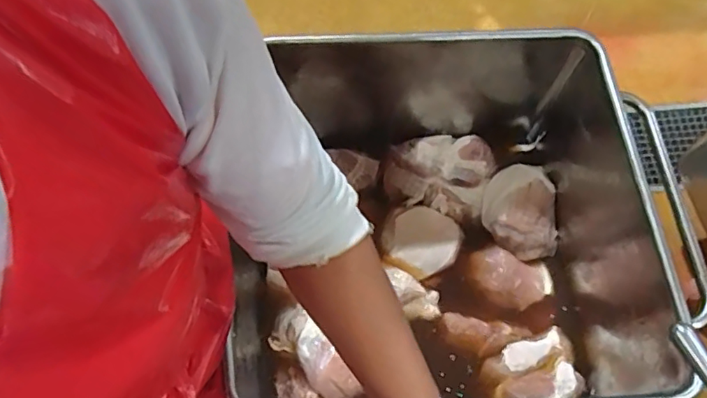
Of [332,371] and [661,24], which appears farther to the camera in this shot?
[661,24]

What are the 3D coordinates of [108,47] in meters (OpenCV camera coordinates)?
(-0.104, -0.064, 0.229)

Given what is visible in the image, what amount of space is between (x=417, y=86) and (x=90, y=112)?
3.574 ft

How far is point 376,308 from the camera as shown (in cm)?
45.7

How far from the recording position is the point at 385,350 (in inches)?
17.82

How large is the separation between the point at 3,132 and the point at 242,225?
0.21 metres

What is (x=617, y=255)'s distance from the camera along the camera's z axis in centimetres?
114.6

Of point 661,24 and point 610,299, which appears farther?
point 661,24

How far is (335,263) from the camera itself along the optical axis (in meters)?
0.44

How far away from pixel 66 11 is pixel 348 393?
96.2 cm

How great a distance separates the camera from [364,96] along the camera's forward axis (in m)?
1.28

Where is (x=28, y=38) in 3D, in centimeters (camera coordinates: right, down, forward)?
(-12.4, -6.1, 20.6)

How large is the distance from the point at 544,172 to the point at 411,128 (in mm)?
318

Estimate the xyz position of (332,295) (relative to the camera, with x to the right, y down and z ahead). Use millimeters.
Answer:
(-17, 80, 446)

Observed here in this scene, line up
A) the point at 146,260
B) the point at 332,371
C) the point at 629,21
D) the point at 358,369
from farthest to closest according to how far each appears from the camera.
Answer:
the point at 629,21
the point at 332,371
the point at 358,369
the point at 146,260

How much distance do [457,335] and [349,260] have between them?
74.3 centimetres

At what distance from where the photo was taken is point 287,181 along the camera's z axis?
0.38m

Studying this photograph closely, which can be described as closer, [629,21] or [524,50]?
[524,50]

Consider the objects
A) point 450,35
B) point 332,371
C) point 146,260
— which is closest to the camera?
point 146,260

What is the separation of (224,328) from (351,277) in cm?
24.5

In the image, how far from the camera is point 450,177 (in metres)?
1.22

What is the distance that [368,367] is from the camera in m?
0.46

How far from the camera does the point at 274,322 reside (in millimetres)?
1113
